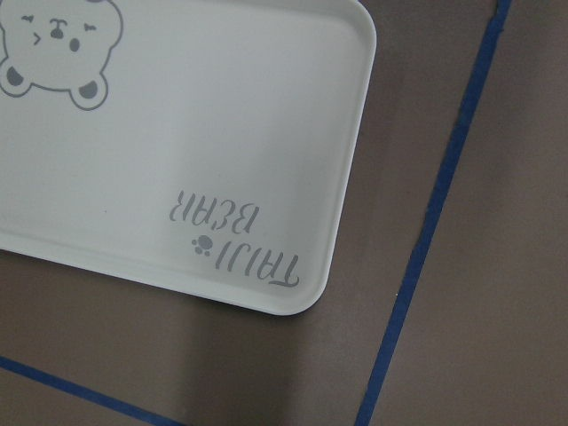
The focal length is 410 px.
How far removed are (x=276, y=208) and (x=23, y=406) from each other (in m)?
0.28

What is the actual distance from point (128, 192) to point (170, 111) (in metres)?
0.07

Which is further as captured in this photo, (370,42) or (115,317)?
(115,317)

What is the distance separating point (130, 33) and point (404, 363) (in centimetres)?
31.1

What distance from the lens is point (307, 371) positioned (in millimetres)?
306

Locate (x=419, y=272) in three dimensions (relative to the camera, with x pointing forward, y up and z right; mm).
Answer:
(287, -43, 94)

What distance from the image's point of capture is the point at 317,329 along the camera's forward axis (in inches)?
11.87

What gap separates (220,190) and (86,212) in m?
0.11

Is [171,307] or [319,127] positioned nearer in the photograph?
[319,127]

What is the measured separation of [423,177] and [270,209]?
109 mm

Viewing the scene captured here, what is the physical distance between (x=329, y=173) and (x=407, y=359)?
145 millimetres

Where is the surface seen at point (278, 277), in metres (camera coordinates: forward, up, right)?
(0.300, -0.048, -0.005)

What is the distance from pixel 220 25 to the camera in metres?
0.29

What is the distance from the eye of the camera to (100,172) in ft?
1.02

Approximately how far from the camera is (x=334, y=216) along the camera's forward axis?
28.9 centimetres

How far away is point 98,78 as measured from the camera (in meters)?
0.30

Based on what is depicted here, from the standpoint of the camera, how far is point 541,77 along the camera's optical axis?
0.872 ft

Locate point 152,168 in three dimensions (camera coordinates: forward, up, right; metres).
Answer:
(0.306, 0.032, -0.099)

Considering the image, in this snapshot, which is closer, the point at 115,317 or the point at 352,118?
the point at 352,118

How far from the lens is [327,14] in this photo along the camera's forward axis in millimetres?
276

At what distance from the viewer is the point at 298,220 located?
29.4 centimetres
